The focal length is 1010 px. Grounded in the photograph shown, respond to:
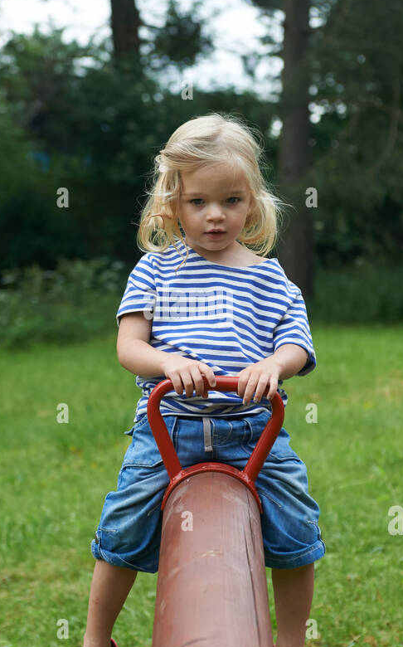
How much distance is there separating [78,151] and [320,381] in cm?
1242

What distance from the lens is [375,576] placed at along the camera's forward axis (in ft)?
12.9

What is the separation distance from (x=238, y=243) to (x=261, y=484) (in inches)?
25.7

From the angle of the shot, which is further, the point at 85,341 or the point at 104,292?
the point at 104,292

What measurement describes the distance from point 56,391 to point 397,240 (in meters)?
12.1

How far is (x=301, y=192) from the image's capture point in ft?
43.8

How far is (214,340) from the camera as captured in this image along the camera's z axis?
7.62ft

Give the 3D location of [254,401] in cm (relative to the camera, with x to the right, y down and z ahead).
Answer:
(11, 16, 211)

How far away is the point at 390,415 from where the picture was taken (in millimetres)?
6553

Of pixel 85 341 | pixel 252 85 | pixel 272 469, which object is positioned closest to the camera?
pixel 272 469

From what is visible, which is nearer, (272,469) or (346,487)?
(272,469)

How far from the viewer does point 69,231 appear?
757 inches

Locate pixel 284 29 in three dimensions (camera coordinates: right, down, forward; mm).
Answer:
(1194, -4255, 14690)

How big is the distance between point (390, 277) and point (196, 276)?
14381 millimetres

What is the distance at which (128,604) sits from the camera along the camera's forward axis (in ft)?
12.5

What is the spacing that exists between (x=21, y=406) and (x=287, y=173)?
24.7 feet

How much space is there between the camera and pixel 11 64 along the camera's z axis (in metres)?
19.3

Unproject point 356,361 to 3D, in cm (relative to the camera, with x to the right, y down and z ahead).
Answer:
(143, 35, 930)

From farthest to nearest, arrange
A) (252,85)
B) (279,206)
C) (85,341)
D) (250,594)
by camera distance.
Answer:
(252,85) → (85,341) → (279,206) → (250,594)

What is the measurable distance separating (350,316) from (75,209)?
272 inches

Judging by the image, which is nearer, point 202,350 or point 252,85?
point 202,350

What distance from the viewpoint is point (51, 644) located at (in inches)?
140

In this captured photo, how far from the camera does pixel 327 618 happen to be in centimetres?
357
